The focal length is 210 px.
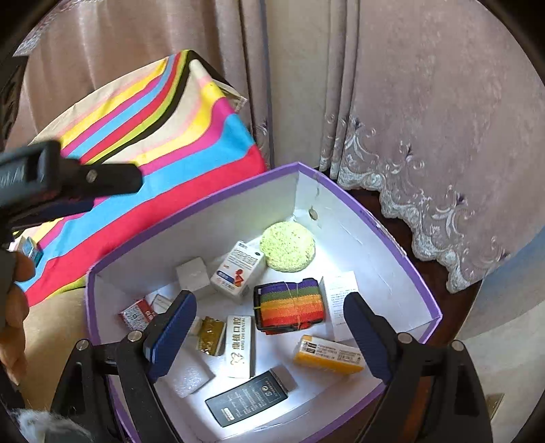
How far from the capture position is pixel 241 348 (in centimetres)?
22.1

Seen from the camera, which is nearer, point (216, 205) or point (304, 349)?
point (304, 349)

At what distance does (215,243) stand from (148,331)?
8.41 inches

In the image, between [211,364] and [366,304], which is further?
[211,364]

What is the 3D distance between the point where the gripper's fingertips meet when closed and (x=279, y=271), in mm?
162

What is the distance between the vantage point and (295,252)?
0.962ft

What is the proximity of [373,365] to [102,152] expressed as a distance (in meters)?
0.612

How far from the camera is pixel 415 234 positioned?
29.31 inches

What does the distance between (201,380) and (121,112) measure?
26.29 inches

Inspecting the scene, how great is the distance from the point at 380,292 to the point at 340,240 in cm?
8.5

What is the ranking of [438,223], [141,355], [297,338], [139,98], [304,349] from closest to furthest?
[141,355] → [304,349] → [297,338] → [139,98] → [438,223]

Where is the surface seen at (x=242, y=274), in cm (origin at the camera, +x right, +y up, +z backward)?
(-3.2, -4.6, -25.0)

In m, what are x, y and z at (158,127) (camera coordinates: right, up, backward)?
(-0.241, 0.237, -0.370)

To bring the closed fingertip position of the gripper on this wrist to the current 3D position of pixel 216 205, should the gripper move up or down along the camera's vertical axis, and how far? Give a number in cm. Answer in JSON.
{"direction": "up", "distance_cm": 7.1}

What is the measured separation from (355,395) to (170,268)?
269 mm

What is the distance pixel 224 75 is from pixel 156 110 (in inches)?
9.73

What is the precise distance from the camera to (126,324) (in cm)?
20.7

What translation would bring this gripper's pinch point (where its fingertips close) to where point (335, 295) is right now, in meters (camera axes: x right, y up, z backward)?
(0.078, -0.034, -0.106)

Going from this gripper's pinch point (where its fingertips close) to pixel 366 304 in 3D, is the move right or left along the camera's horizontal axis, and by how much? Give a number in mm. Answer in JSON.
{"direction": "right", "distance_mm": 48}

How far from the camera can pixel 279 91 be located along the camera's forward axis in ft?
2.091

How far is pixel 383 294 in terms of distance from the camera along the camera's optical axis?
8.48 inches

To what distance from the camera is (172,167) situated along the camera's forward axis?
281 mm

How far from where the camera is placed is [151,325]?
7.6cm

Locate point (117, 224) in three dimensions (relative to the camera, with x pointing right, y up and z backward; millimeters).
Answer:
(-198, 15, -223)

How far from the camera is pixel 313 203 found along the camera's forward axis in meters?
0.279

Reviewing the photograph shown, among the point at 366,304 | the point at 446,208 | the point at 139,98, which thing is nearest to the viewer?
the point at 366,304

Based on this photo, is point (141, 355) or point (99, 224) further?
point (99, 224)
